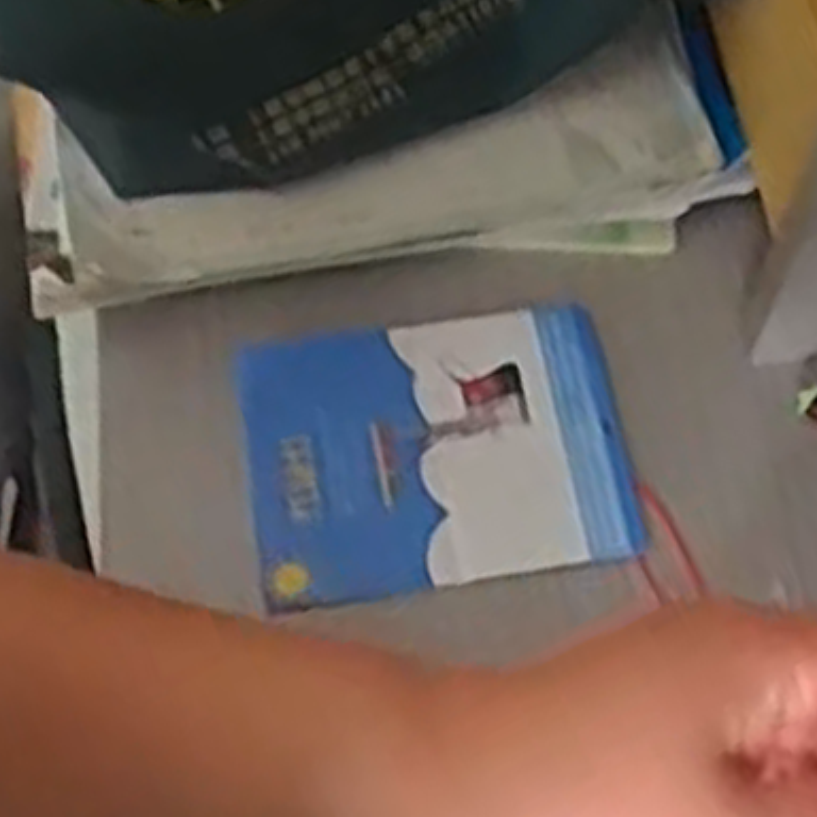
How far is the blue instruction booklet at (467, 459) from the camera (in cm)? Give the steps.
Opposite edges: (245, 485), (622, 428)
True size: about 14.1 cm
Size in pixels = sqrt((622 - 245)^2 + (485 - 428)^2) = 381 px
Focal length: about 1640 px
Distance from the camera = focal length * true size / size in pixels = 1640 * 14.1 / 381 = 60.7 cm
